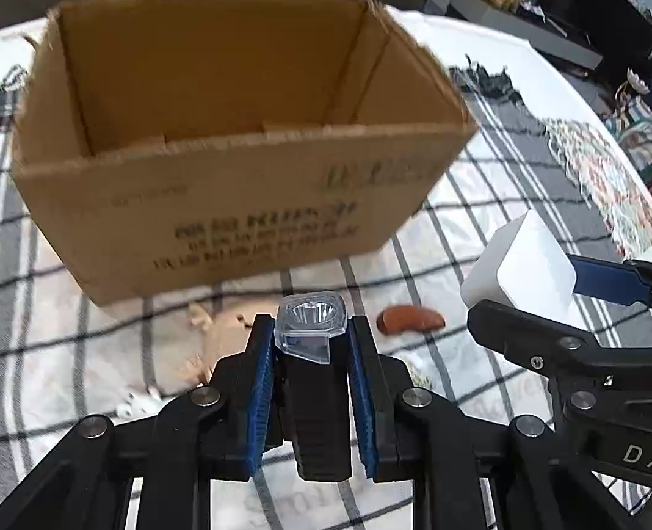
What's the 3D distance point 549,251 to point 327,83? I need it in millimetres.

241 mm or so.

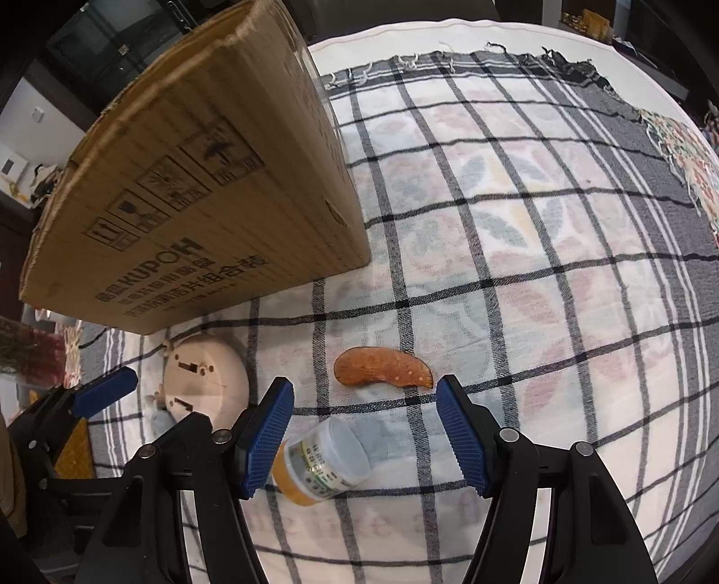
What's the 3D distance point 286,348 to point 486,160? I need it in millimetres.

202 mm or so.

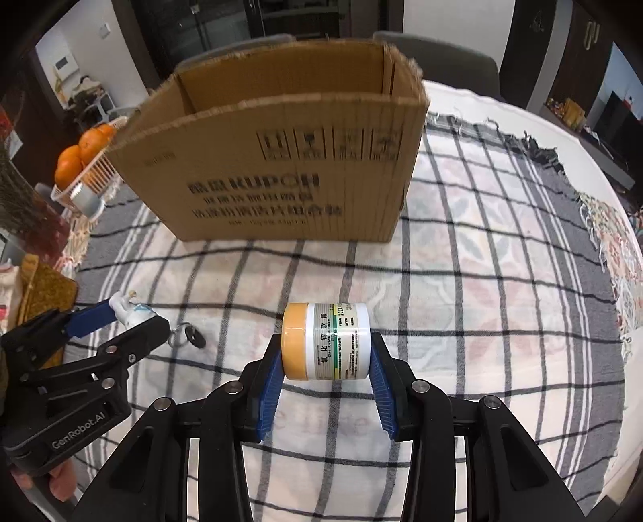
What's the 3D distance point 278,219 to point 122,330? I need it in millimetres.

226 mm or so.

